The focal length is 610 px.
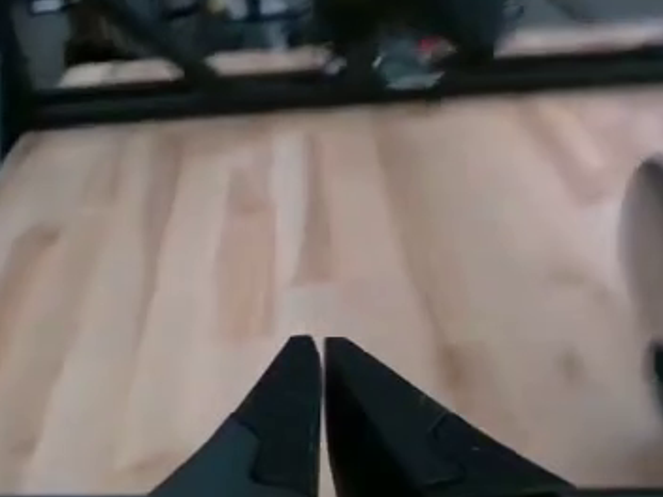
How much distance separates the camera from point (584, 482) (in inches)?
12.04

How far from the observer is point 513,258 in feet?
1.46

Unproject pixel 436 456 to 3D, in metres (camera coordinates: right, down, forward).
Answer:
(0.011, 0.023, 0.067)

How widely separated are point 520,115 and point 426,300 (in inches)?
11.60

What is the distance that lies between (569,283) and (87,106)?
19.92 inches

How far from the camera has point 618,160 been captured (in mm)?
548

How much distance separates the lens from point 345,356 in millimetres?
100

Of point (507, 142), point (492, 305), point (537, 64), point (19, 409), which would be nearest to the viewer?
point (19, 409)

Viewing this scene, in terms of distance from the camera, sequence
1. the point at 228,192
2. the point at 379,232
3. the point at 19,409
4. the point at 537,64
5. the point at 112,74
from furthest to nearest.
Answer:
the point at 112,74 → the point at 537,64 → the point at 228,192 → the point at 379,232 → the point at 19,409

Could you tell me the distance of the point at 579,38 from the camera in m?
0.76

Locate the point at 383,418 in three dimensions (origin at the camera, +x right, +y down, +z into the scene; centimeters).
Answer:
(0.6, 2.1, 7.7)

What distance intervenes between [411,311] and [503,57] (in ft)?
1.35

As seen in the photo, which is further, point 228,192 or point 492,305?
point 228,192

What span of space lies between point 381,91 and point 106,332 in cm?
39.0

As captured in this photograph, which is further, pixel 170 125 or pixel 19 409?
pixel 170 125

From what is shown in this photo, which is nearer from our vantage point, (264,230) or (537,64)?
(264,230)

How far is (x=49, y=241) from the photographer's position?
47.3 centimetres

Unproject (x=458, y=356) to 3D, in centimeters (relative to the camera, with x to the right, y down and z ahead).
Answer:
(7.4, 6.4, 37.2)

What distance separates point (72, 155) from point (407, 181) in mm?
329

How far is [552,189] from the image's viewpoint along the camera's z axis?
1.692ft

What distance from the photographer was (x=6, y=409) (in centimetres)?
34.0

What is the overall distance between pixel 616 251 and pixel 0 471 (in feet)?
1.37

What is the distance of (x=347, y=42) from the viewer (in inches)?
24.97
